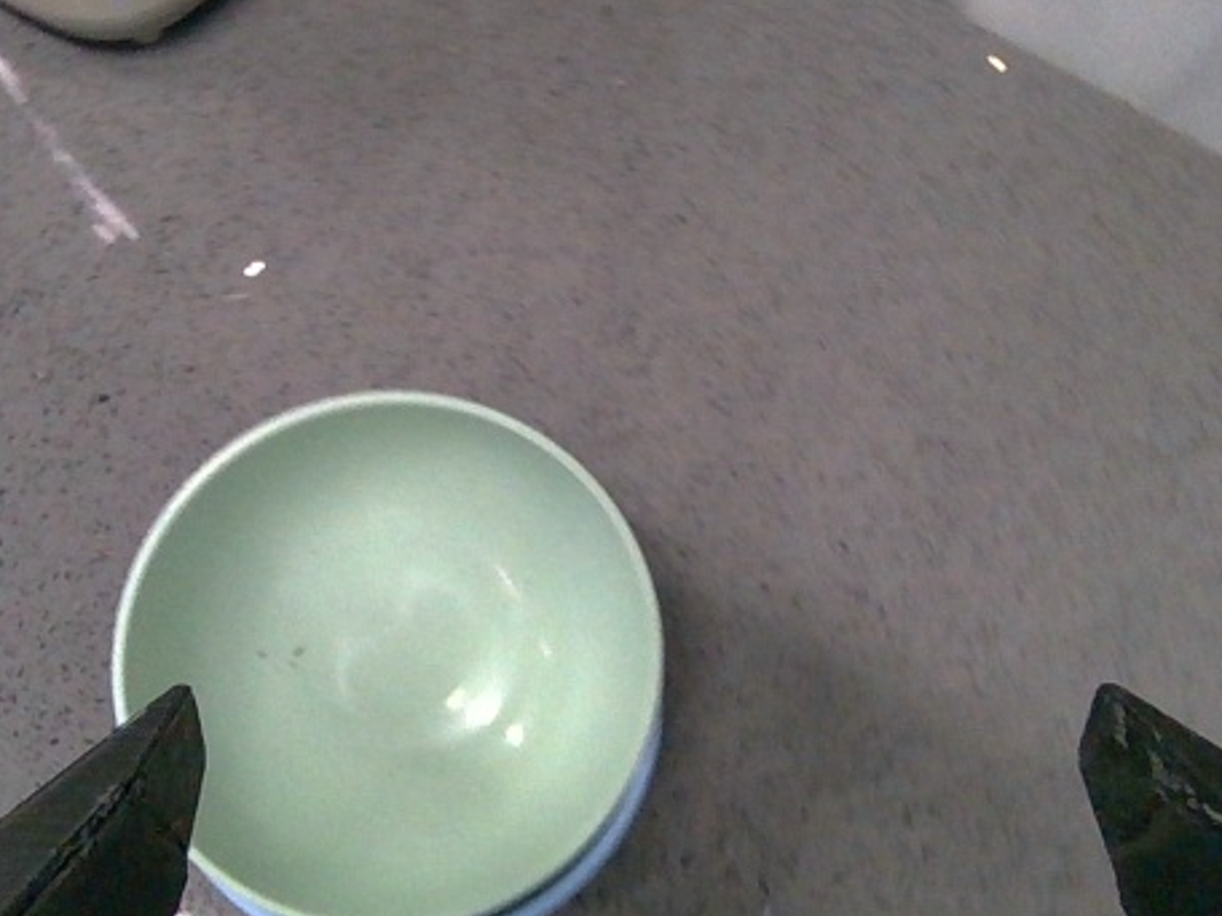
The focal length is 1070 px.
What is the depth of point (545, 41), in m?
0.453
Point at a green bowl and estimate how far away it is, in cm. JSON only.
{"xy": [400, 595], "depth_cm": 32.5}
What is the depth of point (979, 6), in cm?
45.8
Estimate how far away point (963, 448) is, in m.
0.377
